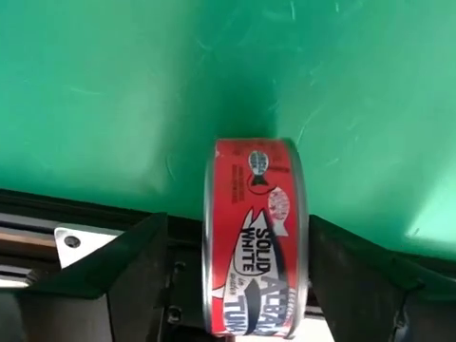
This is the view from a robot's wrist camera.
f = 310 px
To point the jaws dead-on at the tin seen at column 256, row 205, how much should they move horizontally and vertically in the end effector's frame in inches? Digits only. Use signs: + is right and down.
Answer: (+0.1, -0.6)
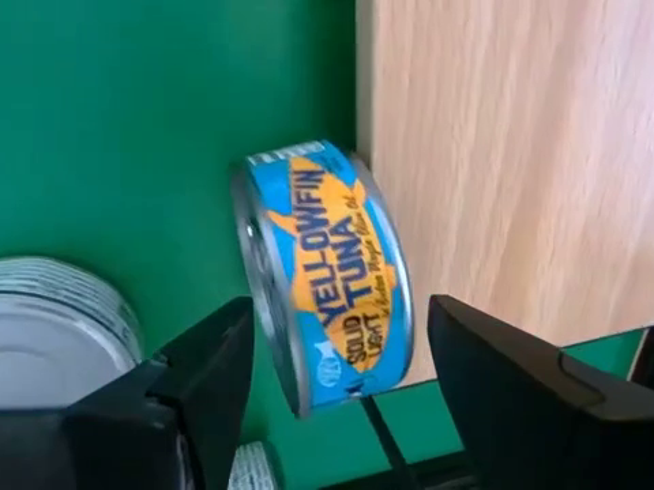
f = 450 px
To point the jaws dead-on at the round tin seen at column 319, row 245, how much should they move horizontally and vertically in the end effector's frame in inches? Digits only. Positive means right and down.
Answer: (-0.2, -0.7)
